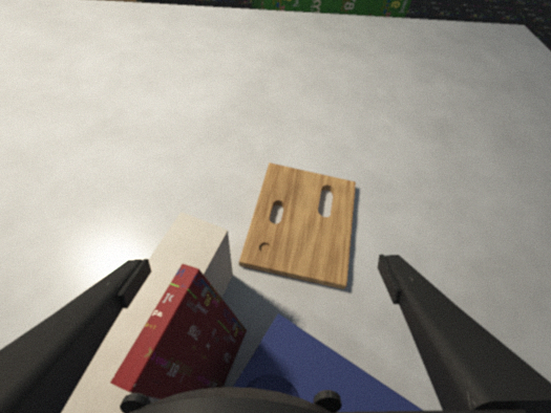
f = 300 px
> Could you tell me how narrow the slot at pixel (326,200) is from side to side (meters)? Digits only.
0.015
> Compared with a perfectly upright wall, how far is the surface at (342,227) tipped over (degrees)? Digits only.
90
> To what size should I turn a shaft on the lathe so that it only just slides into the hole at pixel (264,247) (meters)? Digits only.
0.011
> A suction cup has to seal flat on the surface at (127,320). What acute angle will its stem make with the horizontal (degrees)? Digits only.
90
